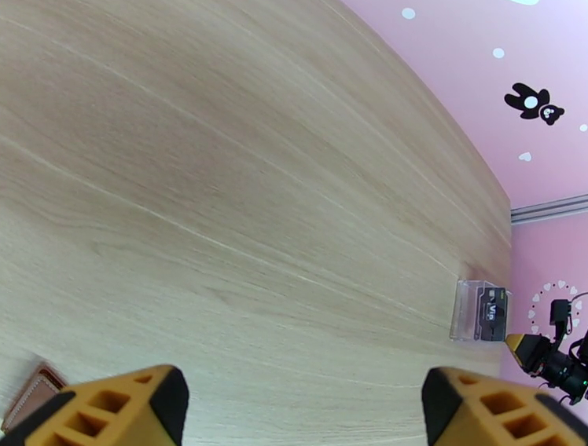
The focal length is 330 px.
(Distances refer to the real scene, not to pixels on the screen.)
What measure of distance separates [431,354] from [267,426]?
288mm

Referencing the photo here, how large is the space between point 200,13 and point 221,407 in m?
0.374

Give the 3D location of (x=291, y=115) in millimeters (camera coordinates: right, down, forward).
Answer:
(-3, -111, 330)

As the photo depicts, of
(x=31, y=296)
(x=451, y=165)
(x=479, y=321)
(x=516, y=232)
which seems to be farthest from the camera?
(x=516, y=232)

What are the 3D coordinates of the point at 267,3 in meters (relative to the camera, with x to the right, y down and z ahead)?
(-0.034, -0.268, 0.335)

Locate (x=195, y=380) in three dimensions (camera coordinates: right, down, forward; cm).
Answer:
(-7.9, 12.4, 23.1)

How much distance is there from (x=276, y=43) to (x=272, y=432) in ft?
1.328

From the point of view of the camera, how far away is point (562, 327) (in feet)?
1.299

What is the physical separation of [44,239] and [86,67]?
0.143 meters

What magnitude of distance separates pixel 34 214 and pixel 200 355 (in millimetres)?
167

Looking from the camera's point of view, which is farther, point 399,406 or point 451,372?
point 399,406

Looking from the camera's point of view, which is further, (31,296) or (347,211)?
(347,211)

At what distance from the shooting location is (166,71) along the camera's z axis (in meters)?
0.251

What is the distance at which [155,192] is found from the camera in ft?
0.777

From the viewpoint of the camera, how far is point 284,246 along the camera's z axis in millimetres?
303

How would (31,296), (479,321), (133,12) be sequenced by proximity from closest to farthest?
(31,296)
(133,12)
(479,321)

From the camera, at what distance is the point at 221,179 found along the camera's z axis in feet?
0.898

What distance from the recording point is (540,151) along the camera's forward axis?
0.593m

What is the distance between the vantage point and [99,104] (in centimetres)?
21.3

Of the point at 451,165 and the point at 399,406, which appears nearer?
the point at 399,406

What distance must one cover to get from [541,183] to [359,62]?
2.071ft

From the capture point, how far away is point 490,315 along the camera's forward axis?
0.465m

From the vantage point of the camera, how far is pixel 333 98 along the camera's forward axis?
1.229ft
